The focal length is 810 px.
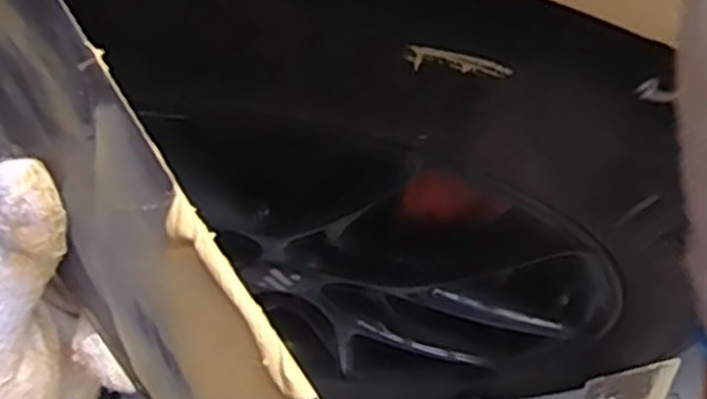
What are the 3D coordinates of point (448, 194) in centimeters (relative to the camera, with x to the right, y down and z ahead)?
(6.7, -0.4, 56.5)

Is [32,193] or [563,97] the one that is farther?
[563,97]

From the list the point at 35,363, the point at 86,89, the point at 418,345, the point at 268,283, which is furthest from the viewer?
the point at 418,345

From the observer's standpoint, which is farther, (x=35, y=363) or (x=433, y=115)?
(x=433, y=115)

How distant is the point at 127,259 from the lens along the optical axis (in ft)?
0.747

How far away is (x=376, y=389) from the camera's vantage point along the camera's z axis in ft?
2.913

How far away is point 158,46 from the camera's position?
384 millimetres

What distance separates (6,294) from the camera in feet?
0.764

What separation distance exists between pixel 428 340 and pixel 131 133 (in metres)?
0.558

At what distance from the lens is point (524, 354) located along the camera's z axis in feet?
2.407

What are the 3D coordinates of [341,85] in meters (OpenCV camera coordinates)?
(-0.006, -0.053, 0.375)

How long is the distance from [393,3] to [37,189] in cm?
18.6

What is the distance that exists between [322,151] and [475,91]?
0.331ft

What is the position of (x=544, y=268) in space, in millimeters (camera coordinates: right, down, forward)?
(131, 47, 547)

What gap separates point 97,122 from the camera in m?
0.203

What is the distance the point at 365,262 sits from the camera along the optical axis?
0.620m

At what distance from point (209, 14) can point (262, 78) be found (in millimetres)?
38

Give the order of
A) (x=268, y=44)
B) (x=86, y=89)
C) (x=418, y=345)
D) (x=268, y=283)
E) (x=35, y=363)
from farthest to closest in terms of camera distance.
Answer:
(x=418, y=345), (x=268, y=283), (x=268, y=44), (x=35, y=363), (x=86, y=89)

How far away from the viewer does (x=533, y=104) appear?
0.382 m

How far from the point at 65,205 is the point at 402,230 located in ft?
1.260

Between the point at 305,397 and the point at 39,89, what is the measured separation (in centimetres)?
10.4

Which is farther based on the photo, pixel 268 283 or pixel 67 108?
pixel 268 283

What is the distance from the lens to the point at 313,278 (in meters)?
0.657
